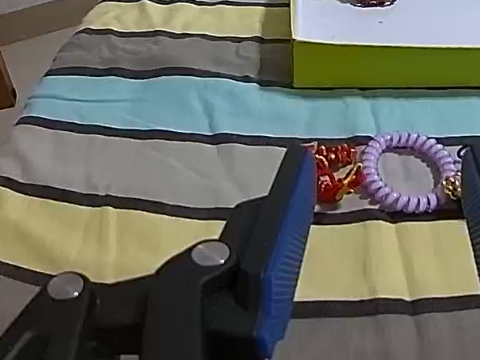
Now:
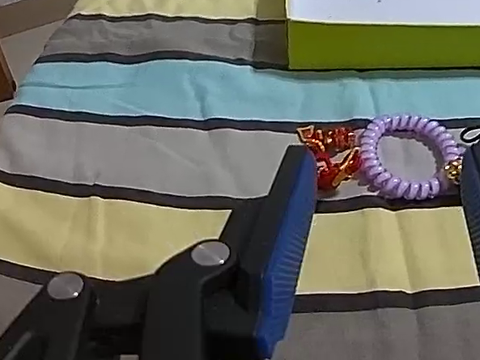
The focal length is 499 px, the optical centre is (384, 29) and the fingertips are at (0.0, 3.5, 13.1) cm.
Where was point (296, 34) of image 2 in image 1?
[301, 53]
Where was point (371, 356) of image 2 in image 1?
[370, 359]
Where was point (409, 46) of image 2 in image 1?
[409, 66]
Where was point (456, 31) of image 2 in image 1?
[455, 53]
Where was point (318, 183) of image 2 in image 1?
[320, 193]
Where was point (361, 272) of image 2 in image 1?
[362, 281]
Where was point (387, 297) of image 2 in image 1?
[387, 304]
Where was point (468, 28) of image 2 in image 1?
[466, 50]
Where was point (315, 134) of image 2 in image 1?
[319, 150]
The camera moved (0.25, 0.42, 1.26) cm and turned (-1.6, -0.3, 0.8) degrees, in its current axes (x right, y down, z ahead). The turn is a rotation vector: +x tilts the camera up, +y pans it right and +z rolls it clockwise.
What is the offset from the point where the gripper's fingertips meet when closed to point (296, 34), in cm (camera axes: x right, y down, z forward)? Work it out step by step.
Match in image 1: (301, 53)
Lens distortion: small
Corrected for the turn = (301, 53) rotated by (1.6, 0.3, -0.8) degrees = (304, 40)
Disparity in x = 304 - 296 = 8 px, too small to triangulate
Depth ≈ 28.3 cm
Right of the camera = (x - centre x) × depth / focal length = (296 - 384) × 28.3 / 499 = -5.0 cm
Down from the camera = (y - centre y) × depth / focal length = (34 - 29) × 28.3 / 499 = 0.3 cm
From the fingertips = (right, down, depth) - fingertips = (-5.0, 0.3, 28.3) - (0.0, 3.5, 13.1) = (-5.0, -3.2, 15.2) cm
Would the fingertips close on that exact spot? no
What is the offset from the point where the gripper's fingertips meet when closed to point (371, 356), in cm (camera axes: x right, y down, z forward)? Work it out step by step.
Match in image 1: (370, 359)
Lens distortion: too large to triangulate
Depth ≈ 15.5 cm
Right of the camera ≈ -0.5 cm
Down from the camera ≈ 12.0 cm
From the fingertips = (right, down, depth) - fingertips = (-0.5, 12.0, 15.5) - (0.0, 3.5, 13.1) = (-0.5, 8.5, 2.4) cm
Would the fingertips close on that exact spot? no
